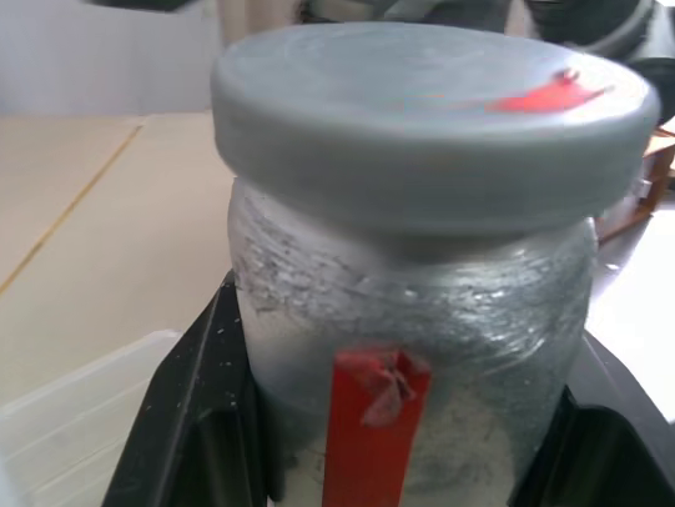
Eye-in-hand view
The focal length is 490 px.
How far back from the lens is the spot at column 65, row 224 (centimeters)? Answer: 40.7 centimeters
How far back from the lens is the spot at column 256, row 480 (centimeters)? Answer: 6.6 centimeters
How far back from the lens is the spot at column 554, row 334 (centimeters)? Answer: 5.8 centimeters
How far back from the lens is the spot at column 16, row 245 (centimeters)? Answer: 38.1 centimeters
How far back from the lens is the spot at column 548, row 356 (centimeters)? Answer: 5.8 centimeters
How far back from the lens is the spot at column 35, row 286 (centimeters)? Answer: 33.8 centimeters
